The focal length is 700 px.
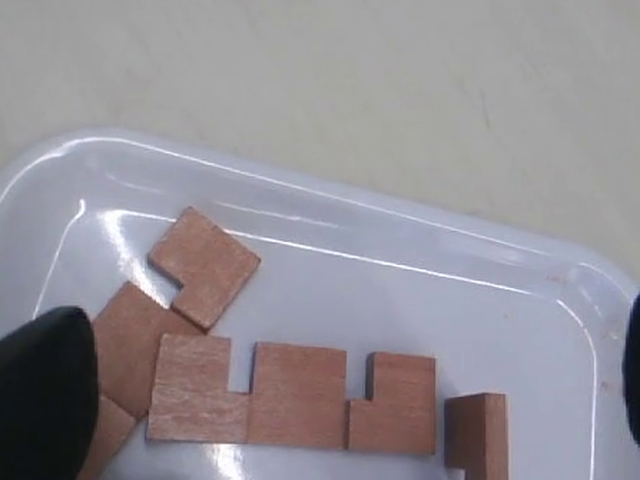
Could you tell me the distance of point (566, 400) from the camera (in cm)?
21.3

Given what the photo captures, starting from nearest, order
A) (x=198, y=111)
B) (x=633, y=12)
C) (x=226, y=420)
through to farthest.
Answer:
(x=226, y=420) < (x=198, y=111) < (x=633, y=12)

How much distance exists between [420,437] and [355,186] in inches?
2.82

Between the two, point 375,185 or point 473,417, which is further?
point 375,185

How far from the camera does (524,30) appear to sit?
0.25 metres

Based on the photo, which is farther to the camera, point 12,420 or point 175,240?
point 175,240

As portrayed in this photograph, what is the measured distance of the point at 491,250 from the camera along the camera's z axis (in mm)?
213

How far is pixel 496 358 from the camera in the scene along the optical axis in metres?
0.21

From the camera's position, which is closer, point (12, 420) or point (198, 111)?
point (12, 420)

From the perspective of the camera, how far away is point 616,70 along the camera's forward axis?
0.834ft

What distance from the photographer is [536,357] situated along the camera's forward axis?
21.4 cm

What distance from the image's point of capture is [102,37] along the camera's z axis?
208 millimetres

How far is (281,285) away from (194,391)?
3.7 cm

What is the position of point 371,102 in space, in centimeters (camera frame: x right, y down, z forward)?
(1.7, -4.5, 22.5)

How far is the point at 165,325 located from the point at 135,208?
33 mm

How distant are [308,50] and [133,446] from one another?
127mm

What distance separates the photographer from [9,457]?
0.10 m

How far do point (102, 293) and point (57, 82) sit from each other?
0.06m

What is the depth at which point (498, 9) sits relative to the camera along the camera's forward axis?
249 millimetres

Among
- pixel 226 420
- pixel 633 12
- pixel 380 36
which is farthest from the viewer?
pixel 633 12

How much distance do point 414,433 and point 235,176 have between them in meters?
0.09

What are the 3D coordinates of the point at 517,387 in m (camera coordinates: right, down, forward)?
(0.058, 0.043, 0.210)

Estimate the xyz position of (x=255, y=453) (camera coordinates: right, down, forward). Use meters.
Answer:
(-0.017, 0.055, 0.188)
